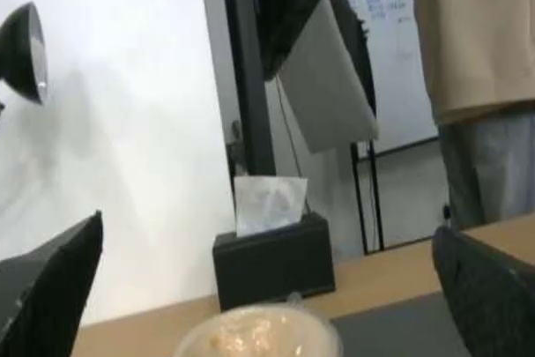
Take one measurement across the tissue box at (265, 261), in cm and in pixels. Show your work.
Physical size: about 19.1 cm
Endpoints: (215, 271), (331, 250)
Size in pixels = sqrt((331 - 215)^2 + (271 - 250)^2) = 118 px
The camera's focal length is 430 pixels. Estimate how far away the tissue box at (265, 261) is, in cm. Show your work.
Depth = focal length * physical size / size in pixels = 430 * 19.1 / 118 = 69.6 cm
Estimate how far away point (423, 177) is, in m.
2.869
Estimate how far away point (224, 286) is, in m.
0.707
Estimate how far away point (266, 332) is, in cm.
45.8
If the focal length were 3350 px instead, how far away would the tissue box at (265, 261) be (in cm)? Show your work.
Depth = focal length * physical size / size in pixels = 3350 * 19.1 / 118 = 542.2 cm
